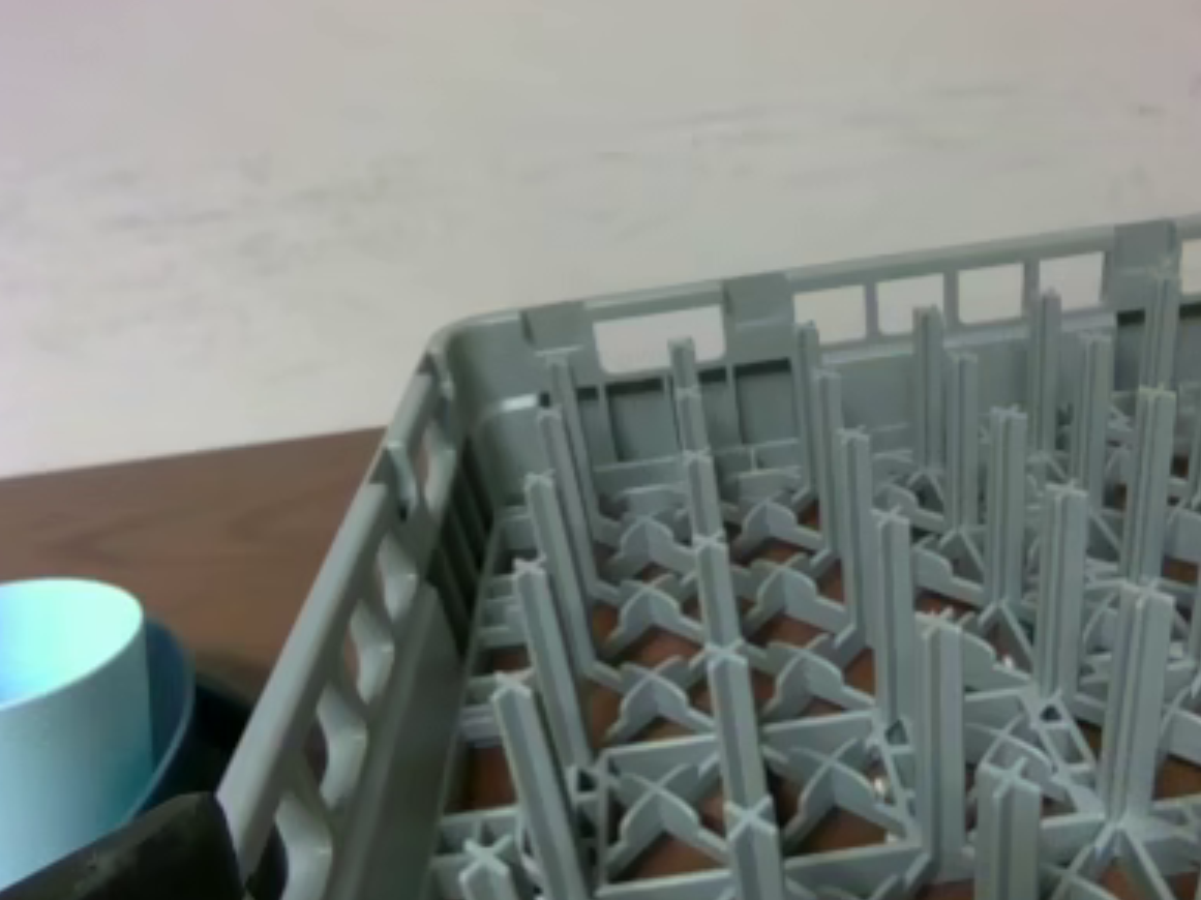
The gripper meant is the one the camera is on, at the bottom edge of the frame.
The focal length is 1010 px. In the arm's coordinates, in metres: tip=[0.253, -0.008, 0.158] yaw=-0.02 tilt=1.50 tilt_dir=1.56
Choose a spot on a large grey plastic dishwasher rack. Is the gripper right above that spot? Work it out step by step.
Large grey plastic dishwasher rack: pixel (827, 625)
Spot straight below the gripper: below the picture
Error right in the picture ≈ 0.012 m
Error up in the picture ≈ 0.254 m
Picture right, in the arm's axes = (cos(yaw), sin(yaw)) = (cos(-0.02), sin(-0.02)) = (1.000, -0.020)
Picture up, in the arm's axes = (-sin(yaw), cos(yaw)) = (0.020, 1.000)
Move = error right × picture right + error up × picture up = 0.012 × (1.000, -0.020) + 0.254 × (0.020, 1.000) = (0.017, 0.254) m
New position = tip + move = (0.253, -0.008) + (0.017, 0.254) = (0.270, 0.246) m
Distance to move = √(0.017² + 0.254²) = 0.255 m
Lined up (within 0.02 m)? 0.255 ≥ 0.02, so no
